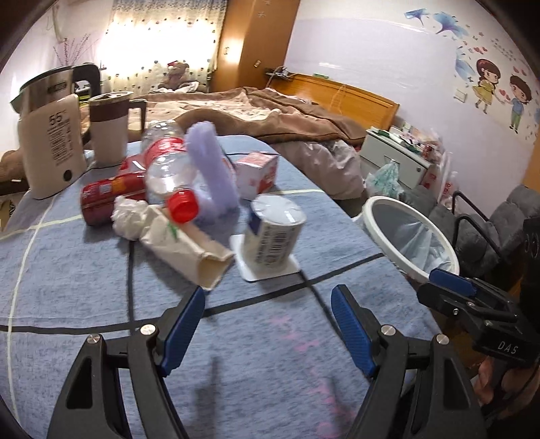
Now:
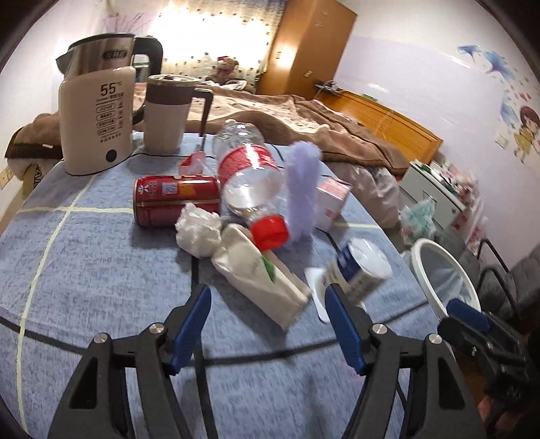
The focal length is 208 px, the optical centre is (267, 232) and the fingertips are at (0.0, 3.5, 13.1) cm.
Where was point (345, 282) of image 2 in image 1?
[254, 237]
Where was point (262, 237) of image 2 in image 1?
[173, 210]
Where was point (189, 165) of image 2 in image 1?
[127, 168]
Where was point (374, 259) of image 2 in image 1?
[281, 210]
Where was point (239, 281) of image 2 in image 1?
[158, 250]
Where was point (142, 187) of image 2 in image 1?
[85, 192]
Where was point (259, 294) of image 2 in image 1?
[172, 258]
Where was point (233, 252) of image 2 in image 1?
[152, 227]
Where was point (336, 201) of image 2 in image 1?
[257, 170]
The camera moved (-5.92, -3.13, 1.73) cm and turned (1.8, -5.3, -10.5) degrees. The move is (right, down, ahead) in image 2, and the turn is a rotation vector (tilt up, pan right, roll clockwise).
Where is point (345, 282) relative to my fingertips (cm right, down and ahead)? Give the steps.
In image 1: (254, 237)
Lens distortion: too large to triangulate
Estimated depth ~ 15.9 cm
Right of the camera ~ 6.4 cm
Down from the camera ~ 4.1 cm
From the fingertips = (right, down, depth) - fingertips = (6.4, 4.1, 15.9) - (0.0, 3.5, 13.1) = (6.4, 0.6, 2.8) cm
Between the fingers? no
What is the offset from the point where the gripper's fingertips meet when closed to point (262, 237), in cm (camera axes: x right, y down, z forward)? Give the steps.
In image 1: (173, 210)
Lens distortion: too large to triangulate
Estimated depth ~ 16.3 cm
Right of the camera = (x - centre x) * depth / focal length = (262 - 267) * 16.3 / 208 = -0.4 cm
Down from the camera = (y - centre y) * depth / focal length = (237 - 232) * 16.3 / 208 = 0.4 cm
From the fingertips = (right, down, depth) - fingertips = (-0.4, 0.4, 16.3) - (0.0, 3.5, 13.1) = (-0.4, -3.1, 3.2) cm
Between the fingers? no
